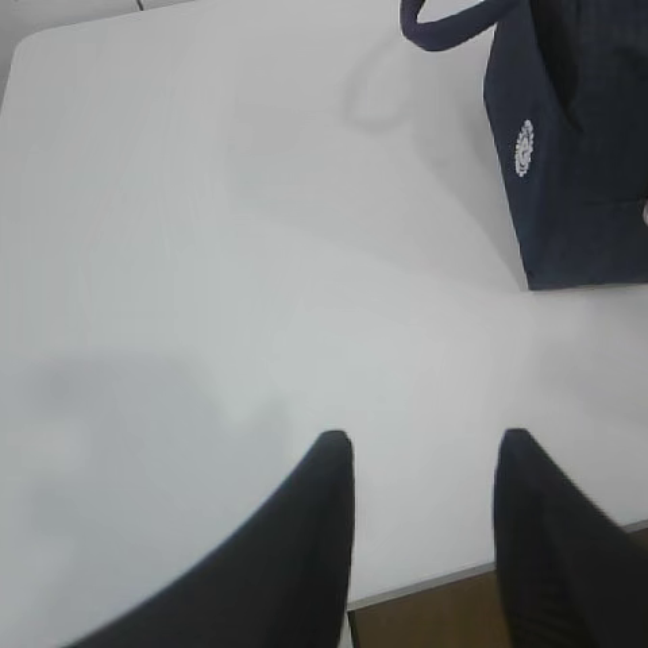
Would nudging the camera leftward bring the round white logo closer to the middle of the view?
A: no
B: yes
A
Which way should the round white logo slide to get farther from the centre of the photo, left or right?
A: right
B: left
A
